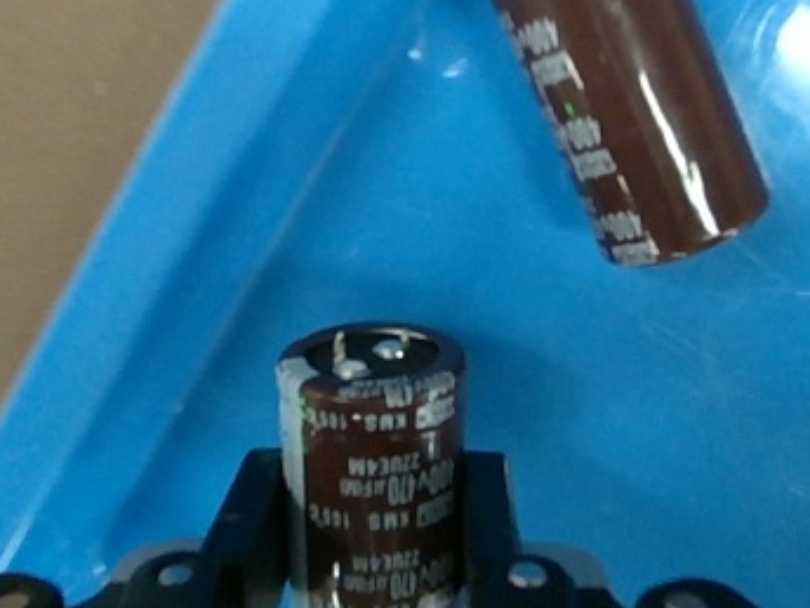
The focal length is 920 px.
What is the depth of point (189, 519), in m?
0.19
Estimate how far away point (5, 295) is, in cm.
18.5
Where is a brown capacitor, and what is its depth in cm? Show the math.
Location: (373, 430)
Endpoints: (288, 491), (462, 491)
Apparent size = 462 − 288 = 174 px
Physical size ≈ 2.7 cm
Depth = focal length × physical size ÷ apparent size = 920 × 2.7 ÷ 174 = 14.3 cm
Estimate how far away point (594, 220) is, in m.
0.15
